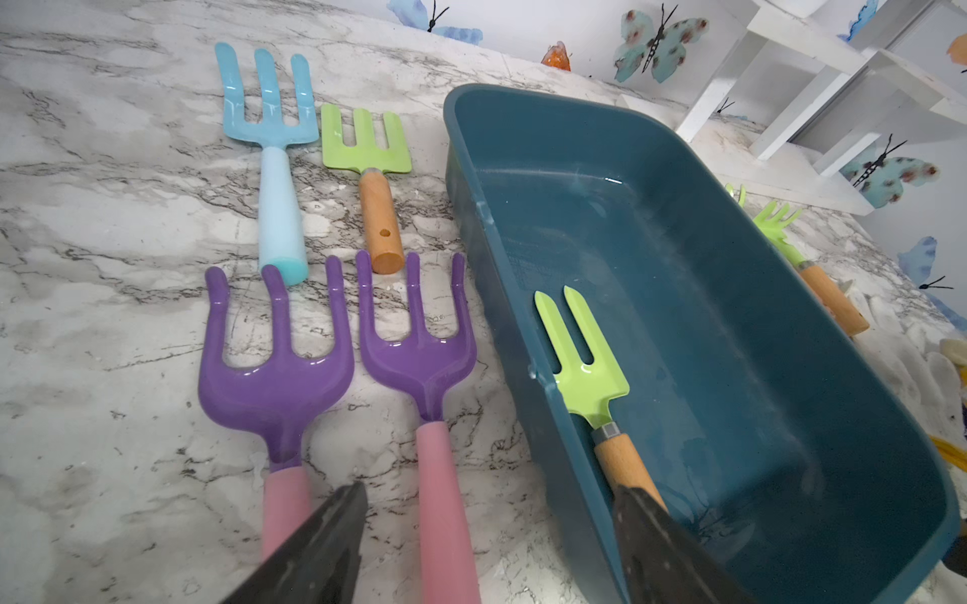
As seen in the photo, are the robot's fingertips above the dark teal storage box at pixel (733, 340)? No.
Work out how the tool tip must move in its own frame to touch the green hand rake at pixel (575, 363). In the end effector's own frame, reaching the green hand rake at pixel (575, 363) takes a move of 6.0 cm to the right, 4.8 cm down and 12.8 cm forward.
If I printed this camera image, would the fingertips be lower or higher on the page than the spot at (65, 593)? The fingertips are higher in the camera image.
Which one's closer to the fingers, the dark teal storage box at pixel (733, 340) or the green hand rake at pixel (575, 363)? Looks like the green hand rake.
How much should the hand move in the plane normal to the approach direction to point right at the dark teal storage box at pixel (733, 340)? It's 21.0 cm to the right and 6.6 cm down in the gripper's frame.
